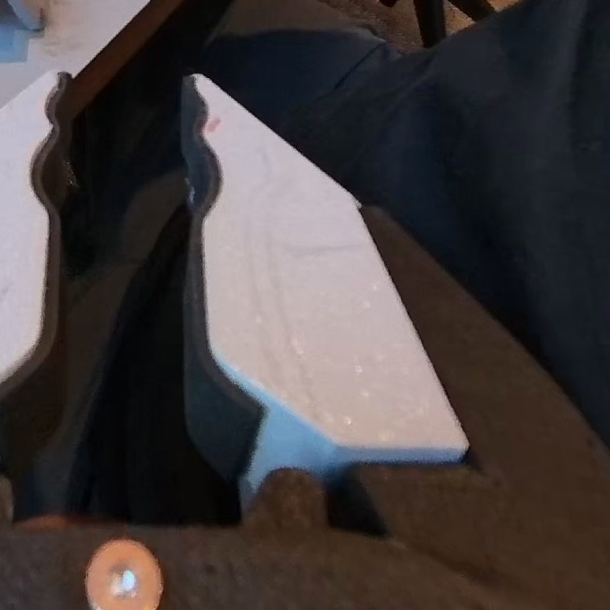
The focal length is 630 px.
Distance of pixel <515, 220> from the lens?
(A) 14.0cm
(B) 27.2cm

(A) 14.0cm

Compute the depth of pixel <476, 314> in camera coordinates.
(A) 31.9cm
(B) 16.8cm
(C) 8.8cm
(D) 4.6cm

(C) 8.8cm

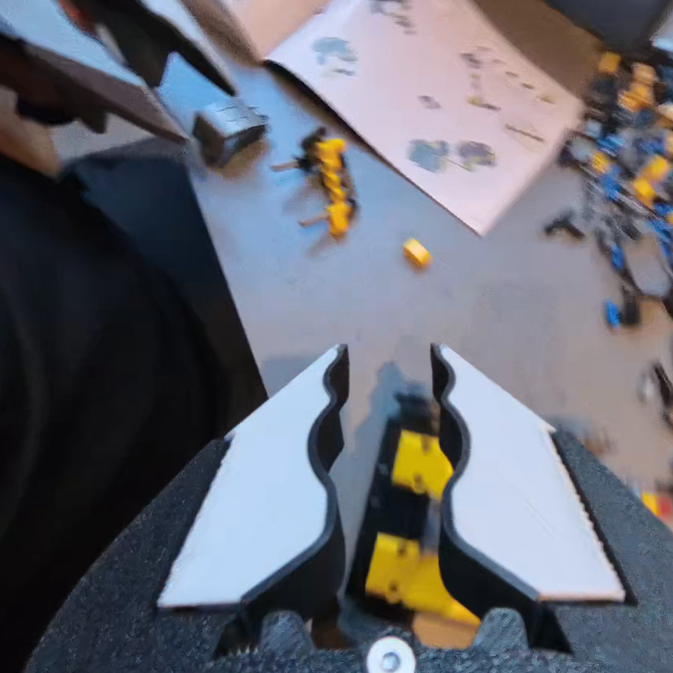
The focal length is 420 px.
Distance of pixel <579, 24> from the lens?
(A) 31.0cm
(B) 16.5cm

(A) 31.0cm

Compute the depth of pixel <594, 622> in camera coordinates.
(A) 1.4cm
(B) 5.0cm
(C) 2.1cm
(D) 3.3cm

(B) 5.0cm

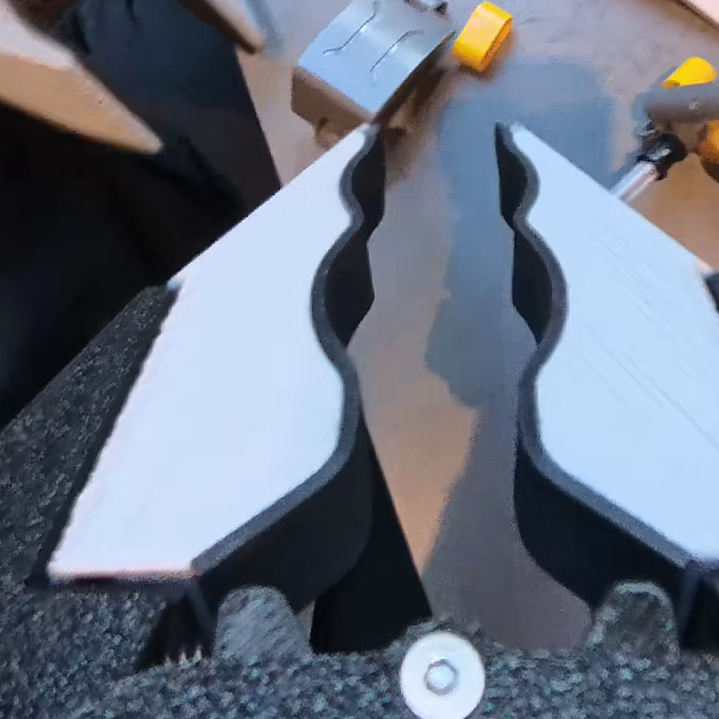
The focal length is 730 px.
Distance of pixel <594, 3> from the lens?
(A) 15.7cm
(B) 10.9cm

(A) 15.7cm

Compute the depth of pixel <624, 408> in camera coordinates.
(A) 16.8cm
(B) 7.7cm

(B) 7.7cm

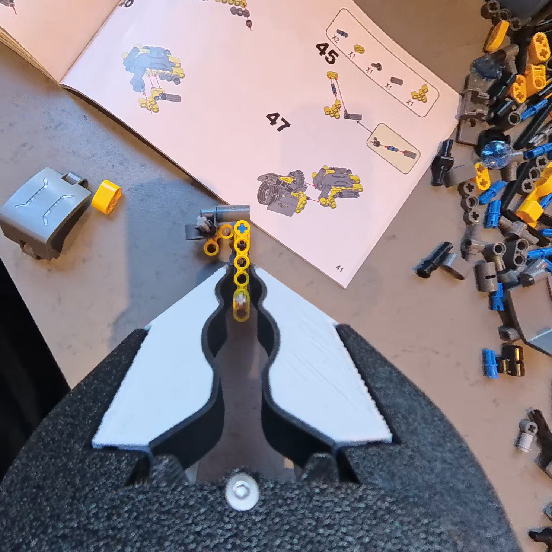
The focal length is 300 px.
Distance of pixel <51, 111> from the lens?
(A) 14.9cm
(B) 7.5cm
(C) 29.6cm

(A) 14.9cm

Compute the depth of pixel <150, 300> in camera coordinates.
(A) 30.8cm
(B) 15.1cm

(B) 15.1cm

